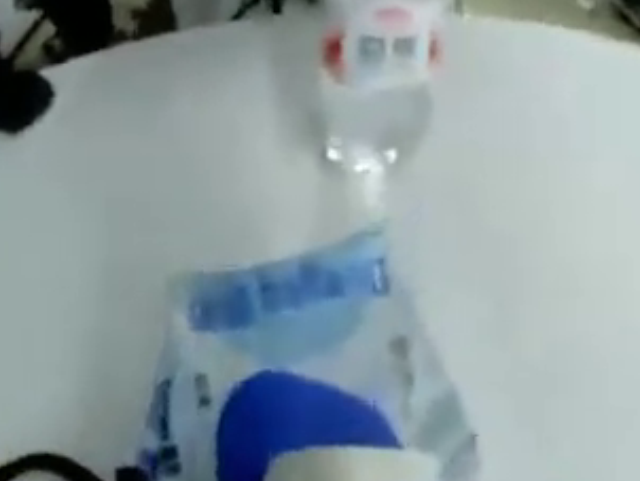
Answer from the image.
Prompt: Pixel (338, 189) and pixel (109, 348): which is further from the camera?
Response: pixel (338, 189)

Prompt: Estimate the true distance between pixel (289, 43) and pixel (338, 189).
Response: roughly 18 cm

Prompt: please estimate depth for pixel (611, 149)
Response: I'd estimate 29 cm.

Prompt: Pick the nearer of pixel (289, 43) and pixel (24, 259).
Response: It looks like pixel (24, 259) is nearer.

